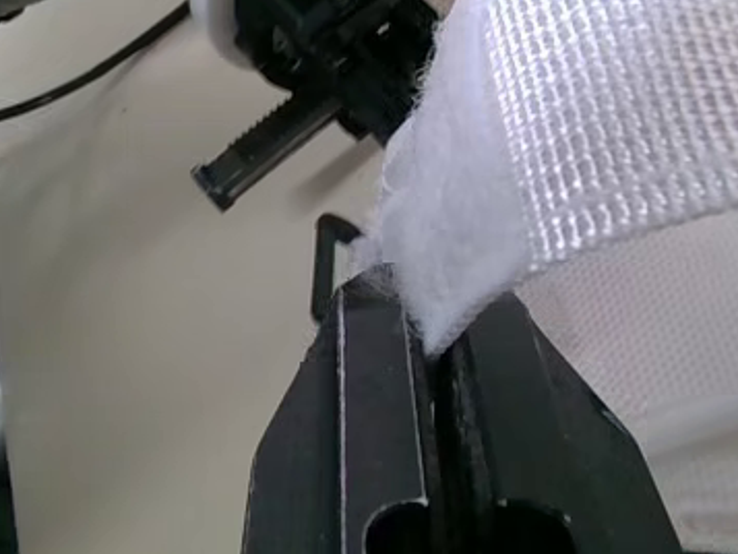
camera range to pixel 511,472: 63 millimetres
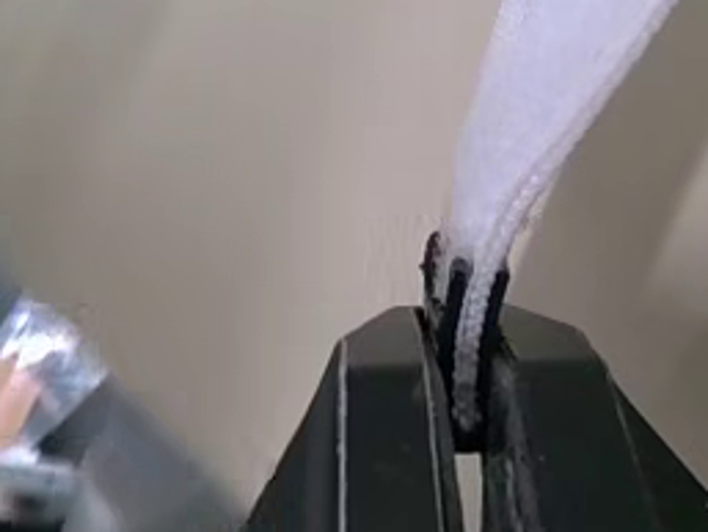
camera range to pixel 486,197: 94 millimetres
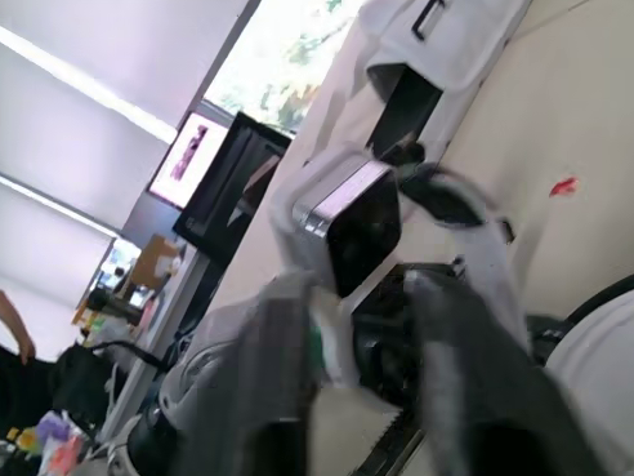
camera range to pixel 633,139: 213 millimetres
